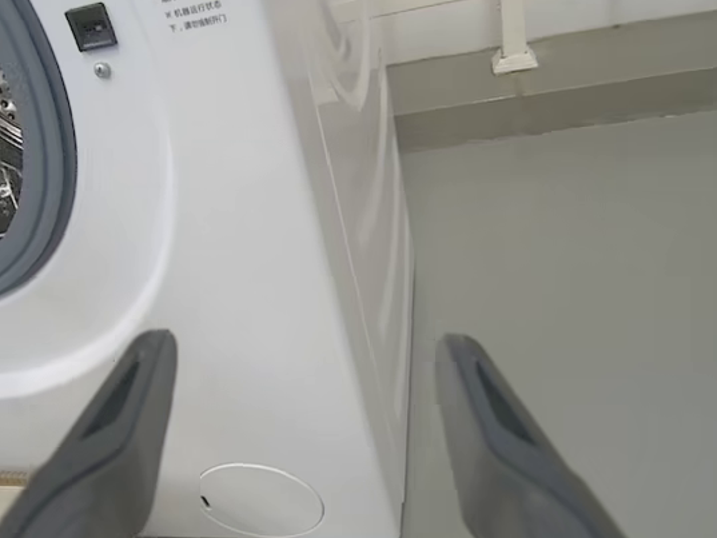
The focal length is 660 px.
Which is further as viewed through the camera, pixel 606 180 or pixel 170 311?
pixel 606 180

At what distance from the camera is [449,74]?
111.6 centimetres

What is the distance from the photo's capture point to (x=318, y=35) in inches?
14.51

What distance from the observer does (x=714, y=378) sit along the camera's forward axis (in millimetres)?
646

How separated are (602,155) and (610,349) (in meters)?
0.423

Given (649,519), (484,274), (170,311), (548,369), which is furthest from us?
(484,274)

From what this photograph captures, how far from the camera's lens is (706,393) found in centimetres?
63.5

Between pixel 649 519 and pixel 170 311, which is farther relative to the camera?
pixel 649 519

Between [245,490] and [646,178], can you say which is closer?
[245,490]

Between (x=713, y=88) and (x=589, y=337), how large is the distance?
570mm

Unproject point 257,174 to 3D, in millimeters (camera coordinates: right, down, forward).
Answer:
(-53, -48, 332)

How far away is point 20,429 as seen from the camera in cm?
48.7

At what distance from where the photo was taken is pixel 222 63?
0.975ft

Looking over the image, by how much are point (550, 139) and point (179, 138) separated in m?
0.888

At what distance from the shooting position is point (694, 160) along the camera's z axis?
965mm

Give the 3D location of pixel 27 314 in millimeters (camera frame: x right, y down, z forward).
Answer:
(-233, 33, 439)

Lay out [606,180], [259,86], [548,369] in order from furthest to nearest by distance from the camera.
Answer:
[606,180]
[548,369]
[259,86]

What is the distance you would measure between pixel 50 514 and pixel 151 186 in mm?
318

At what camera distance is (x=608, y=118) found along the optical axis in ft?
3.555

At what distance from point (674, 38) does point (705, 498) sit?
82.0 cm

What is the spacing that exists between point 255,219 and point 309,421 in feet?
0.534

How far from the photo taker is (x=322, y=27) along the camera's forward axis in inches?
14.80

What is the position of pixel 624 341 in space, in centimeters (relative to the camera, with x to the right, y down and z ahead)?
(26.9, 7.4, 70.6)
